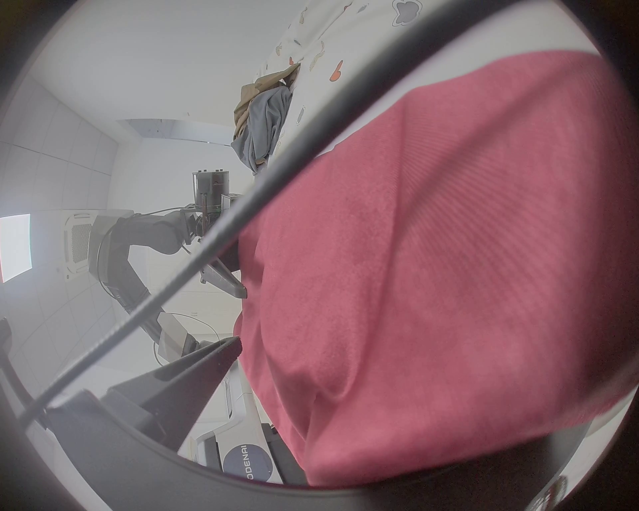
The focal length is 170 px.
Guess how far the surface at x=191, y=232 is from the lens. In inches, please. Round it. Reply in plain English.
The surface at x=191, y=232 has a depth from the camera of 10 in.
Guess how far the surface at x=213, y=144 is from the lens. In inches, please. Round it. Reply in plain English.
The surface at x=213, y=144 has a depth from the camera of 102 in.
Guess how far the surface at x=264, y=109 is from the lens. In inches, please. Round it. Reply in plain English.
The surface at x=264, y=109 has a depth from the camera of 16 in.
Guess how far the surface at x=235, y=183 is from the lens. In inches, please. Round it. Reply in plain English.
The surface at x=235, y=183 has a depth from the camera of 113 in.
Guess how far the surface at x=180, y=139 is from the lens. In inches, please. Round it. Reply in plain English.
The surface at x=180, y=139 has a depth from the camera of 91 in.
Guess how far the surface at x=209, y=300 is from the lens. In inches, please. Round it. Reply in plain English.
The surface at x=209, y=300 has a depth from the camera of 97 in.
